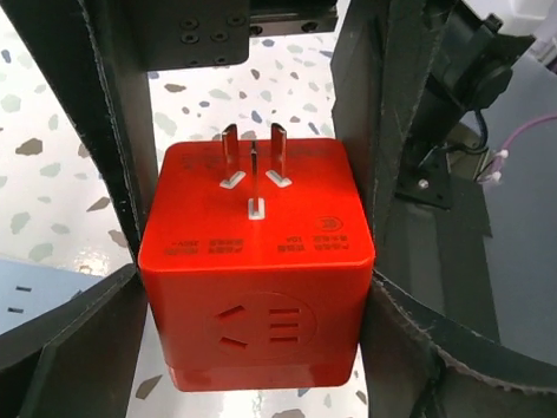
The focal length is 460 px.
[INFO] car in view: no
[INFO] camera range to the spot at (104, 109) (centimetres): 11.1
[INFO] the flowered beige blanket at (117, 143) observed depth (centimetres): no flowered beige blanket in this image
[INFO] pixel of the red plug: (257, 301)
